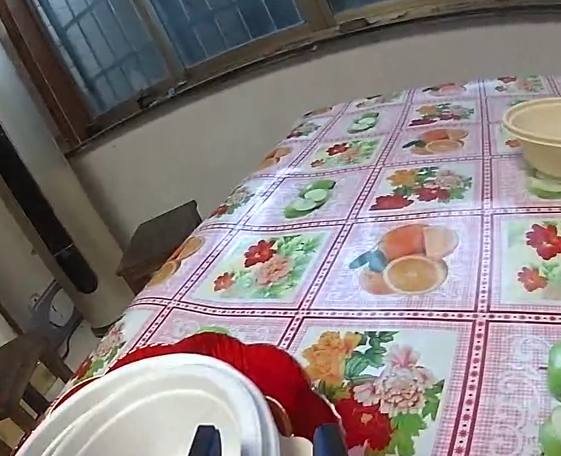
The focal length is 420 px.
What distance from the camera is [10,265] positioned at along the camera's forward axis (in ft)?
5.87

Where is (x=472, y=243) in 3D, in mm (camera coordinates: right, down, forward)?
(139, 5, 284)

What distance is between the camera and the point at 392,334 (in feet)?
0.77

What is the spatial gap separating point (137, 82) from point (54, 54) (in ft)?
1.62

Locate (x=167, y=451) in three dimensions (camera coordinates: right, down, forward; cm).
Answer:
(-5.2, 10.1, 16.7)

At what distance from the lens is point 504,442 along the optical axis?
147 mm

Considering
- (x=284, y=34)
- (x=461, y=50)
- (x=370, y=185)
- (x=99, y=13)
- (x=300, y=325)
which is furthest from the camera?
(x=99, y=13)

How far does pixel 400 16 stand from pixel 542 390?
1347 mm

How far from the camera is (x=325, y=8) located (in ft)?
4.41

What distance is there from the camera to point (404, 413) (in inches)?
7.19

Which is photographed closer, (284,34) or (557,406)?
(557,406)

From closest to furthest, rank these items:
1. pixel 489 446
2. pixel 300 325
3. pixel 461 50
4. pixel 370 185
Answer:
pixel 489 446 → pixel 300 325 → pixel 370 185 → pixel 461 50

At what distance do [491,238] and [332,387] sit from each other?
0.539 ft

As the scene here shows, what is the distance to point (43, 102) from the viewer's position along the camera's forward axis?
176.8 cm

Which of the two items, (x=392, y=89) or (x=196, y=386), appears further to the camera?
(x=392, y=89)

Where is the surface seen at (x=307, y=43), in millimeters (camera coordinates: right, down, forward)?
(93, -634, 1329)

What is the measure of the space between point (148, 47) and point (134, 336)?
176.8 cm

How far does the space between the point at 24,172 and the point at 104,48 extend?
738 mm

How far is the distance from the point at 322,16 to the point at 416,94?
87.2 cm

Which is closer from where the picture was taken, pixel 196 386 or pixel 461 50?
pixel 196 386

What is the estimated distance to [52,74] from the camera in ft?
5.82

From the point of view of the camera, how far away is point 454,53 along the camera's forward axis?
117.2 cm

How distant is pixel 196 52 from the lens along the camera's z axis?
1.70 m
